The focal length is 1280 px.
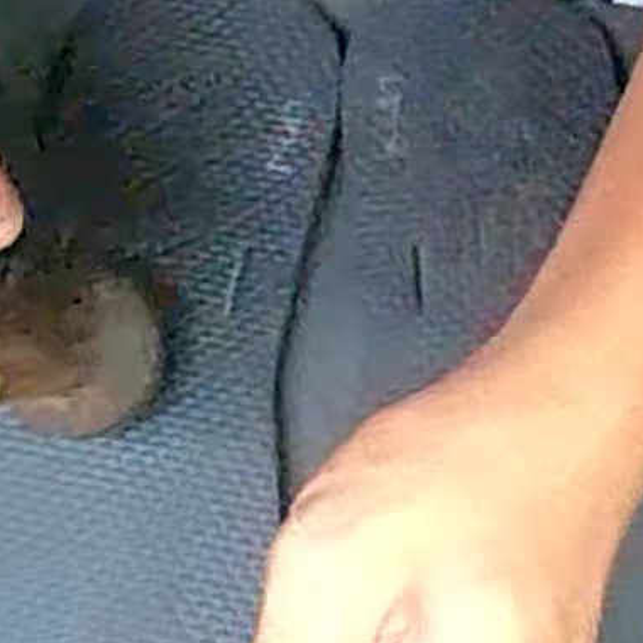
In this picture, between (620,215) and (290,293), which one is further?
(290,293)

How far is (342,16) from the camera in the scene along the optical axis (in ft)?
1.20

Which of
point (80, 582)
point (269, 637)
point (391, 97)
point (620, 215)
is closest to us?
point (269, 637)

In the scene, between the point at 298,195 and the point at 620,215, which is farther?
the point at 298,195

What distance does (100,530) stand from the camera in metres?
0.32

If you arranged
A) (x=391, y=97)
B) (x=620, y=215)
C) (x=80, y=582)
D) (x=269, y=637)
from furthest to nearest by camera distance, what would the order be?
(x=391, y=97) > (x=80, y=582) > (x=620, y=215) > (x=269, y=637)

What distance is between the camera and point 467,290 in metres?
0.34

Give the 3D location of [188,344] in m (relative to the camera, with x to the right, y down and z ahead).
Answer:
(-0.035, 0.006, 0.336)

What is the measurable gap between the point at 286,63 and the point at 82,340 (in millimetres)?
107

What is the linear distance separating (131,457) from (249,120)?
0.10m

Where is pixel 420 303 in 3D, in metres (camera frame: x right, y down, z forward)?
(0.026, -0.005, 0.337)

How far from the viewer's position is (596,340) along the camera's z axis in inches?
10.42

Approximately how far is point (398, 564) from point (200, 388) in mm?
104

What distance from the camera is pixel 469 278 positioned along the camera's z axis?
13.23 inches

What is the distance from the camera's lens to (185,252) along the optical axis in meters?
0.34

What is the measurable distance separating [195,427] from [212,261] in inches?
1.80

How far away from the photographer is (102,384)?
0.991 ft

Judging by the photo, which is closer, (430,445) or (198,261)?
(430,445)

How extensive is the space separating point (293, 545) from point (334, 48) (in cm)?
16.2

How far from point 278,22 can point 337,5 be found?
0.02 metres

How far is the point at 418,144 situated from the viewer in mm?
347

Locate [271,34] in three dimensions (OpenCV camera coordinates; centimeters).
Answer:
(-1.4, -8.1, 36.4)

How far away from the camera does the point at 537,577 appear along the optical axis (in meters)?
0.24
